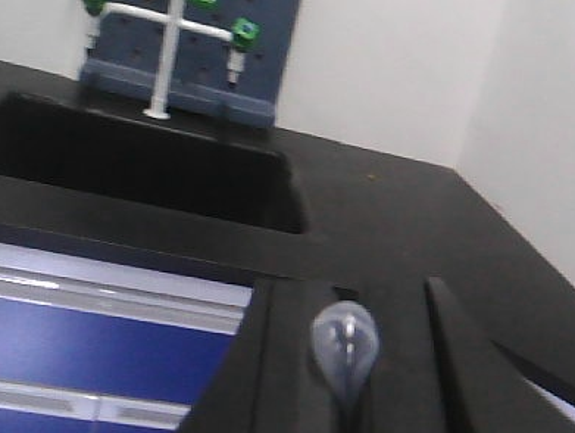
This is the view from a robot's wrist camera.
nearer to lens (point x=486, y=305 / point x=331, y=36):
point x=486, y=305
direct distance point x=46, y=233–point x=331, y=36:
0.92m
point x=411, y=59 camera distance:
1.66m
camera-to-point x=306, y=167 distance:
1.42m
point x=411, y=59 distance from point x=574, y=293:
0.75m
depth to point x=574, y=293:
1.11m
